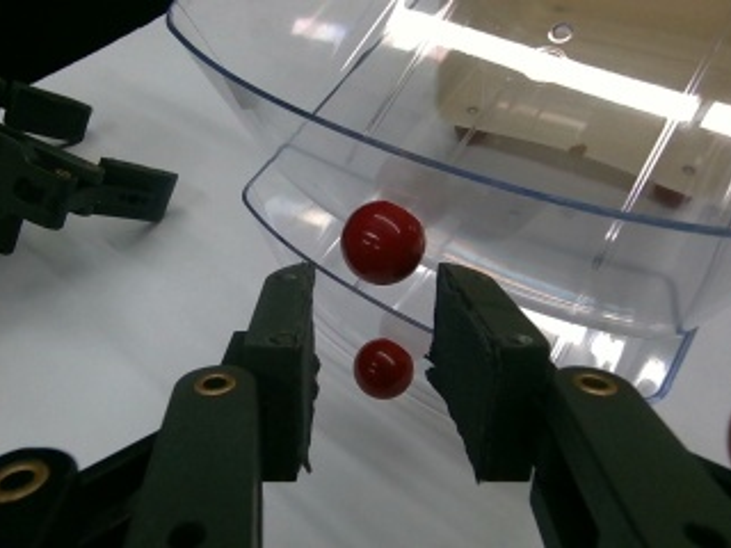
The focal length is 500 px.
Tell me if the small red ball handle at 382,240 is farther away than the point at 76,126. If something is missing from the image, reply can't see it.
nope
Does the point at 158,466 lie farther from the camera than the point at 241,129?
nope
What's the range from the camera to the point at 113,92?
0.310 meters
